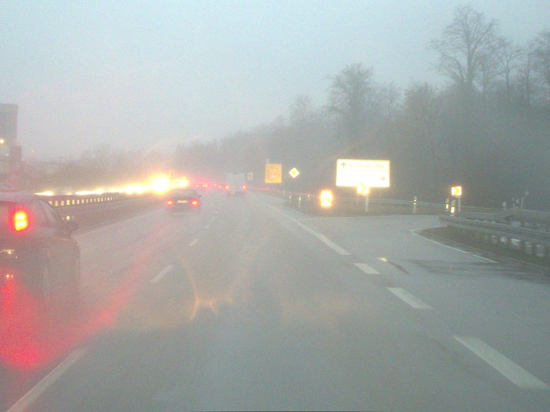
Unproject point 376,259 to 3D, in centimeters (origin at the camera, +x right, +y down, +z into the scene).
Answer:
(580, 302, 6694)

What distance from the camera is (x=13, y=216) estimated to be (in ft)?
41.7

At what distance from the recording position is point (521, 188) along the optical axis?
71054 mm

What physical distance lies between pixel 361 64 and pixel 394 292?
12982mm

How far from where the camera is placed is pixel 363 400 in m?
8.49

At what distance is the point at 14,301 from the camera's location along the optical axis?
12643mm

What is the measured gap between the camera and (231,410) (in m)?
8.11

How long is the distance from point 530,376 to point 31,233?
5.72 metres

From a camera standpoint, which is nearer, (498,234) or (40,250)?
(40,250)

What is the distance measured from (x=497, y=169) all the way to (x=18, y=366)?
63.1 m

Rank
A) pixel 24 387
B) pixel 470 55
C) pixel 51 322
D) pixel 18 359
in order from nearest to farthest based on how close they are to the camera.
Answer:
pixel 24 387 → pixel 18 359 → pixel 51 322 → pixel 470 55

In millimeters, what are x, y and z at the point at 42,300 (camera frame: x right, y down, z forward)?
(-2496, 1011, 12649)

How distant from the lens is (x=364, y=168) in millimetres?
67112

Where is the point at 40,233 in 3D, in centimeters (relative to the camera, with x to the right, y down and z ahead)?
(-254, 30, 1275)

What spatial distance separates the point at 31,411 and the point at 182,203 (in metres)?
49.5

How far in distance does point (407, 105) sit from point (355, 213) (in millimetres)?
9292

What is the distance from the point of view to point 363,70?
2624 inches

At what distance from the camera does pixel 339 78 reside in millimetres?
66750

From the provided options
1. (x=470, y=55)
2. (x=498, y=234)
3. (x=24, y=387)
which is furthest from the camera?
(x=498, y=234)

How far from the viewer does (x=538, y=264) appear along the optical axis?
25094mm

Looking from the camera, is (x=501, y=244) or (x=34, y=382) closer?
(x=34, y=382)

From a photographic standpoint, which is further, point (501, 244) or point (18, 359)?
point (501, 244)

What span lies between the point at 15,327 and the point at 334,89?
5524 cm
